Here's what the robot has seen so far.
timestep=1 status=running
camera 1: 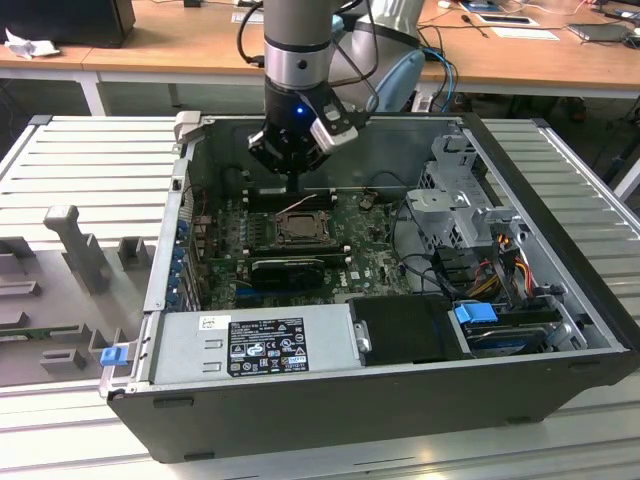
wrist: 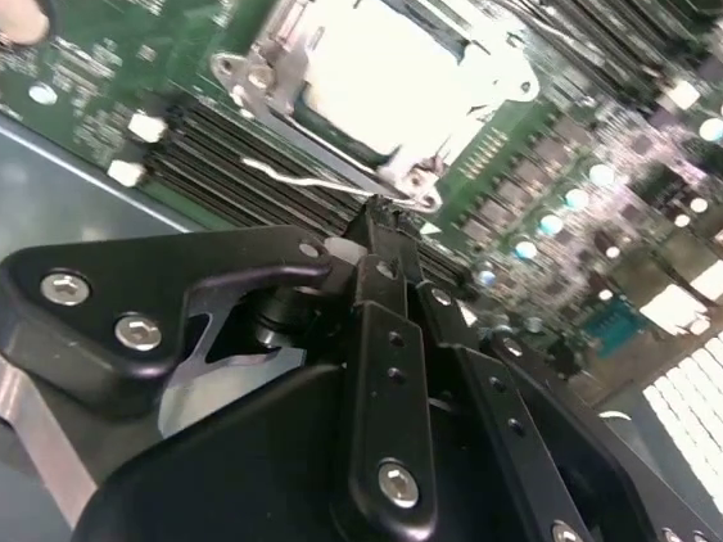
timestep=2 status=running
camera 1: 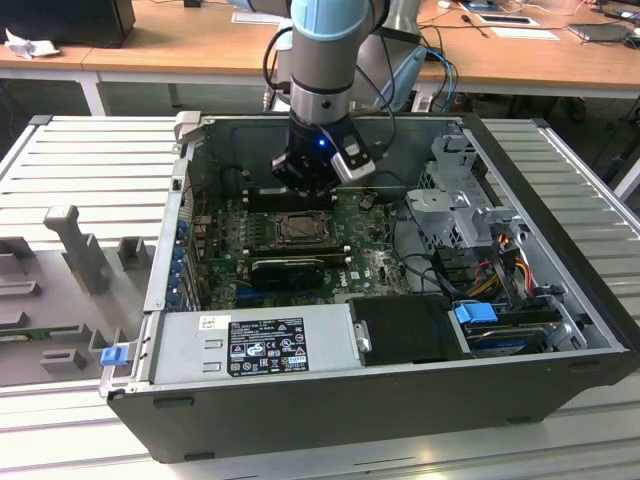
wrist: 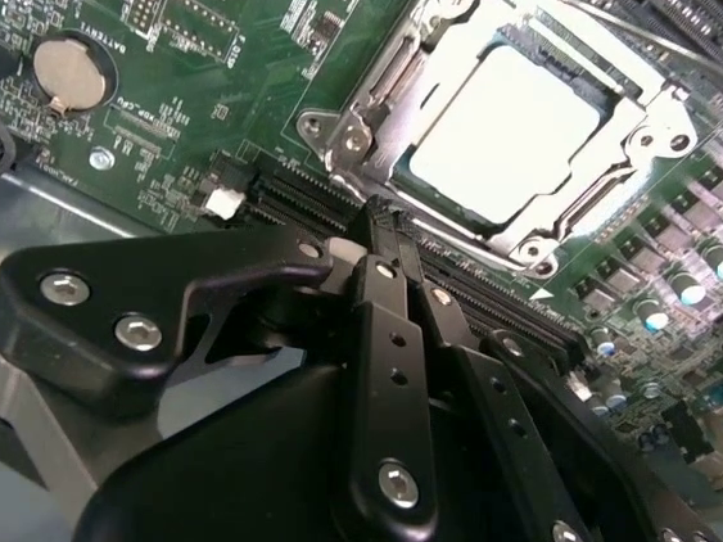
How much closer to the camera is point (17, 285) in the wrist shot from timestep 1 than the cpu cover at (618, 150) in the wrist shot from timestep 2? 8.8 cm
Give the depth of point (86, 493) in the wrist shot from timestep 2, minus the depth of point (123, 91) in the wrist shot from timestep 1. -12.3 cm
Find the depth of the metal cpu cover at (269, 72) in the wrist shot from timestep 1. around 17.6 cm
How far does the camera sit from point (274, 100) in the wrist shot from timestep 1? around 18.1 cm
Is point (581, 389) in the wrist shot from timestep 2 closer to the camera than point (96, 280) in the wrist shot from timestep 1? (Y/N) N
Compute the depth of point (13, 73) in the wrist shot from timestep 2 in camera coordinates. around 14.3 cm
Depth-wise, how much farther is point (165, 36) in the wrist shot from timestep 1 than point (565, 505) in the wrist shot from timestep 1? around 10.2 cm
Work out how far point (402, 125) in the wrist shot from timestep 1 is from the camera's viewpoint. around 18.6 cm
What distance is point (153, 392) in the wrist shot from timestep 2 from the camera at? around 6.8 cm
